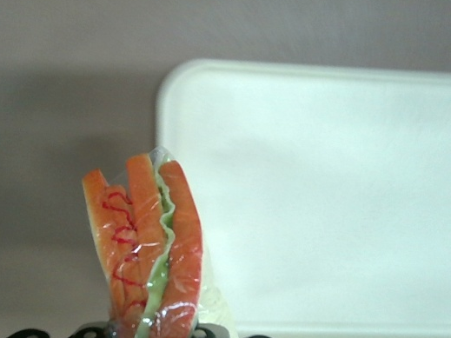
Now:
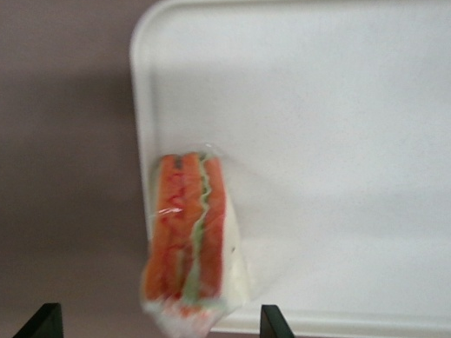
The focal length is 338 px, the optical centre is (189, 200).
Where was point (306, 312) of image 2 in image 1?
[286, 323]
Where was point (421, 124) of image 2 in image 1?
[384, 172]
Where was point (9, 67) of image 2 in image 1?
[41, 103]
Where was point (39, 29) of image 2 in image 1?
[75, 73]
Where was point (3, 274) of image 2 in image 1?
[3, 294]
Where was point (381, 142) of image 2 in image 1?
[355, 185]
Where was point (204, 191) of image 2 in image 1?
moved
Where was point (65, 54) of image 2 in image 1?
[97, 96]
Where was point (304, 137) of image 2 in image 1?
[296, 178]
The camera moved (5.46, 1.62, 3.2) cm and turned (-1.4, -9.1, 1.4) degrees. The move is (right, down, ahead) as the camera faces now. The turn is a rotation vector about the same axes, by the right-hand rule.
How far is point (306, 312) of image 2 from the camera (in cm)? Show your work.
Match in image 1: (286, 323)
Lens distortion: small
With the camera's turn undone = (286, 323) rotated by (1.4, 9.1, -1.4) degrees = (349, 318)
Disparity in x = 349 - 306 = 43 px
Pixels from centre = 349 - 189 = 160 px
Depth = (focal length * move right - pixels from centre * move ahead) / disparity = (338 * 5.46 - 160 * 3.2) / 43 = (1845.48 - 512) / 43 = 1333.48 / 43 = 31.0 cm
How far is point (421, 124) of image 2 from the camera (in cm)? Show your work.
Match in image 1: (384, 172)
Lens distortion: small
With the camera's turn undone = (384, 172) rotated by (1.4, 9.1, -1.4) degrees = (463, 154)
Disparity in x = 463 - 421 = 42 px
Pixels from centre = 463 - 189 = 274 px
Depth = (focal length * move right - pixels from centre * move ahead) / disparity = (338 * 5.46 - 274 * 3.2) / 42 = (1845.48 - 876.8) / 42 = 968.68 / 42 = 23.1 cm
